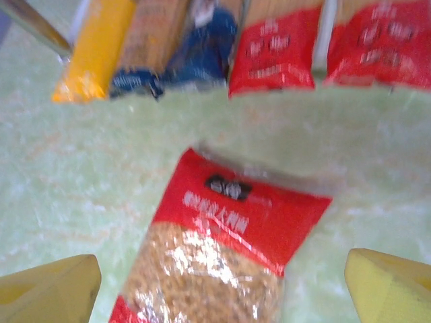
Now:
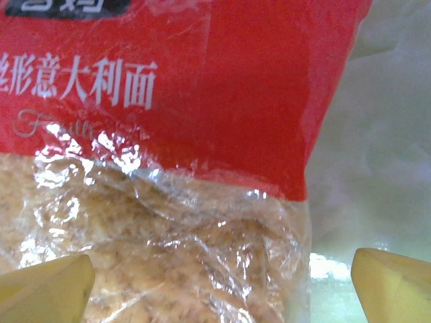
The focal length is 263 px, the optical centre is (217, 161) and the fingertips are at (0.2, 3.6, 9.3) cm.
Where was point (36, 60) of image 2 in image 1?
[210, 202]
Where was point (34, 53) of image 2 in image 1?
[210, 200]
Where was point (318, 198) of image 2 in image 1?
[292, 288]
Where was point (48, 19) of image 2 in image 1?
[218, 193]
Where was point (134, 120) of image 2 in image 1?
[237, 234]
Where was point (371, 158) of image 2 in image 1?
[318, 277]
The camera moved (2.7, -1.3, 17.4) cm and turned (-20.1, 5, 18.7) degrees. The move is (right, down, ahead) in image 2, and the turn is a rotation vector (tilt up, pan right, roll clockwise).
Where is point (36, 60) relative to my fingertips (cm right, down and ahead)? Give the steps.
Match in image 1: (210, 202)
Lens distortion: small
Without the rotation = (210, 202) rotated by (20.1, -5, -18.7) degrees = (186, 114)
Disparity in x = 186 - 36 = 150 px
Pixels from centre = 186 - 217 = -31 px
Depth = (focal length * move right - pixels from centre * move ahead) / disparity = (263 * 2.7 - (-31) * 17.4) / 150 = (710.1 - (-539.4)) / 150 = 1249.5 / 150 = 8.3 cm
Right of the camera = (x - centre x) * depth / focal length = (36 - 217) * 8.3 / 263 = -5.7 cm
Down from the camera = (y - centre y) * depth / focal length = (60 - 161) * 8.3 / 263 = -3.2 cm
From the fingertips = (right, down, depth) - fingertips = (-5.7, -3.2, 8.3) - (0.2, 3.6, 9.3) = (-5.9, -6.8, -1.0) cm
If I closed now, would that point be between the fingertips? no
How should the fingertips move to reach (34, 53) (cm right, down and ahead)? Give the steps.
Match in image 1: (210, 200)
Lens distortion: small
Without the rotation = (210, 200) rotated by (20.1, -5, -18.7) degrees = (185, 112)
Disparity in x = 185 - 34 = 151 px
Pixels from centre = 185 - 217 = -32 px
Depth = (focal length * move right - pixels from centre * move ahead) / disparity = (263 * 2.7 - (-32) * 17.4) / 151 = (710.1 - (-556.8)) / 151 = 1266.9 / 151 = 8.4 cm
Right of the camera = (x - centre x) * depth / focal length = (34 - 217) * 8.4 / 263 = -5.8 cm
Down from the camera = (y - centre y) * depth / focal length = (53 - 161) * 8.4 / 263 = -3.4 cm
From the fingertips = (right, down, depth) - fingertips = (-5.8, -3.4, 8.4) - (0.2, 3.6, 9.3) = (-6.0, -7.0, -0.9) cm
If I closed now, would that point be between the fingertips? no
